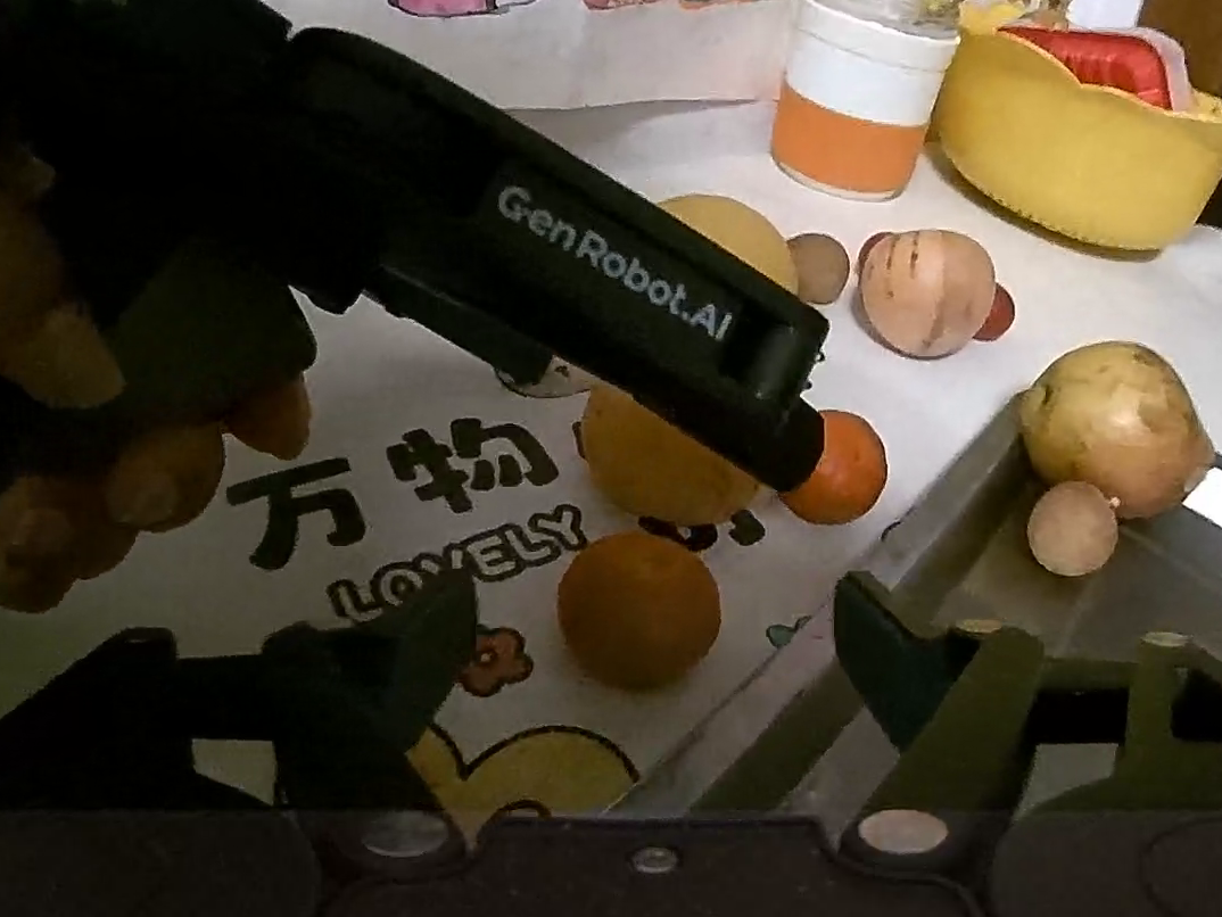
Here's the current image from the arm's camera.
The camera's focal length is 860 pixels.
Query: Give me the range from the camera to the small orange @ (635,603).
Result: About 167 mm.
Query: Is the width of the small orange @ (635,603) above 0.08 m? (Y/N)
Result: N.
